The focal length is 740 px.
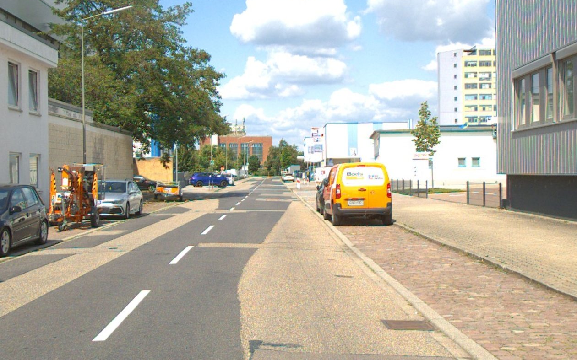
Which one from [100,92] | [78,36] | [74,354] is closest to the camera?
[74,354]

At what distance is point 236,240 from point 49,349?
10.6m

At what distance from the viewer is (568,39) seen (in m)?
18.9

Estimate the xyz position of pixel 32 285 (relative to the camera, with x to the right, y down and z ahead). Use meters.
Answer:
(-3.96, 1.55, 11.29)

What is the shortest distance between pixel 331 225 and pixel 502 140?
6621mm

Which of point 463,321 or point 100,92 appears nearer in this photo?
point 463,321

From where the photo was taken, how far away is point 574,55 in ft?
61.9

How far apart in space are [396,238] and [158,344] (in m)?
11.8

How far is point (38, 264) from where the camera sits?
46.1ft

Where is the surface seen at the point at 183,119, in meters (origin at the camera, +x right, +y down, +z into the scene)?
(-6.53, -3.60, 45.92)

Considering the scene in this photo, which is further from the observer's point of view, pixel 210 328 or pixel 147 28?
pixel 147 28

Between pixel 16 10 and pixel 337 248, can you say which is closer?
pixel 337 248

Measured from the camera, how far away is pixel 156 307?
896 centimetres

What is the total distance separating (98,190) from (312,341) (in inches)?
733

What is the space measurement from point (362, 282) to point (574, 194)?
1011cm

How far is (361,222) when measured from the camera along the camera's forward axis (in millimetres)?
23141

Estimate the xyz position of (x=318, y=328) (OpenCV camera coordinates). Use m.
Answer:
(0.32, 1.50, 7.88)

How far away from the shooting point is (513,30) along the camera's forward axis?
23306 millimetres

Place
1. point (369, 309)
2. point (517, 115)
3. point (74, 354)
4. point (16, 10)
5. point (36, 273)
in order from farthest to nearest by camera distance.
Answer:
point (16, 10)
point (517, 115)
point (36, 273)
point (369, 309)
point (74, 354)

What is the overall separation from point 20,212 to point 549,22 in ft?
47.3

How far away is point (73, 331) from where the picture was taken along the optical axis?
774 cm

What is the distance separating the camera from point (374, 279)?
11791mm

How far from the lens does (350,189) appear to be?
73.0ft
